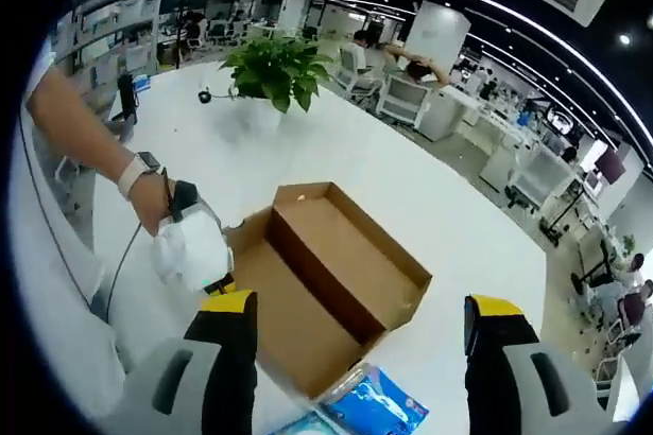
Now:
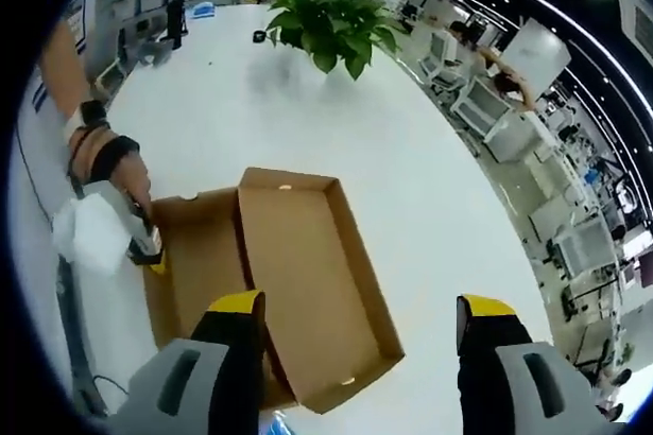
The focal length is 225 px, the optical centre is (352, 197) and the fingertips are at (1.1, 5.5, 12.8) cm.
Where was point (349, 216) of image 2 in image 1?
[354, 206]
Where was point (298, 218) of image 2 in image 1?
[319, 216]
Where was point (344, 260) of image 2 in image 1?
[362, 236]
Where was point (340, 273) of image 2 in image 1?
[364, 244]
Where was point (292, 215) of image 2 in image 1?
[315, 215]
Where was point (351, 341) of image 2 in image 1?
[393, 283]
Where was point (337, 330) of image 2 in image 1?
[383, 280]
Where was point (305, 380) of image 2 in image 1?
[385, 314]
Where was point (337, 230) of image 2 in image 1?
[348, 219]
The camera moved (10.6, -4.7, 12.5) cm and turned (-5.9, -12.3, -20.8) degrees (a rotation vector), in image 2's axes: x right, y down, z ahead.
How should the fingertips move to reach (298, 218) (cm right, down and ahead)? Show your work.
In image 1: (319, 216)
Lens distortion: small
With the camera's turn undone = (319, 216) rotated by (5.9, 12.3, 20.8) degrees = (366, 189)
Shift in x = 366 − 298 = 68 px
Pixels from centre = 366 − 352 = 14 px
Depth = (focal length × move right − pixels from centre × move ahead) ÷ shift = (225 × 10.6 − 14 × 12.5) ÷ 68 = (2385 − 175) ÷ 68 = 2210 ÷ 68 = 32.5 cm
Right of the camera = (x − centre x) × depth ÷ focal length = (298 − 352) × 32.5 ÷ 225 = -7.8 cm
Down from the camera = (y − centre y) × depth ÷ focal length = (218 − 197) × 32.5 ÷ 225 = 3.0 cm
From the fingertips = (right, down, depth) − fingertips = (-7.8, 3.0, 32.5) − (1.1, 5.5, 12.8) = (-8.9, -2.5, 19.7) cm
If I closed now, would that point be between the fingertips? no
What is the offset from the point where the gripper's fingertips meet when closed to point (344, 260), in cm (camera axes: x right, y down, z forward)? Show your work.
In image 1: (362, 236)
Lens distortion: small
With the camera's turn undone = (362, 236) rotated by (5.9, 12.3, 20.8) degrees = (399, 223)
Shift in x = 399 − 344 = 55 px
Pixels from centre = 399 − 352 = 47 px
Depth = (focal length × move right − pixels from centre × move ahead) ÷ shift = (225 × 10.6 − 47 × 12.5) ÷ 55 = (2385 − 587.5) ÷ 55 = 1797.5 ÷ 55 = 32.7 cm
Right of the camera ≈ -1.2 cm
Down from the camera ≈ 9.5 cm
From the fingertips = (right, down, depth) − fingertips = (-1.2, 9.5, 32.7) − (1.1, 5.5, 12.8) = (-2.3, 4.0, 19.9) cm
If I closed now, would that point be between the fingertips? no
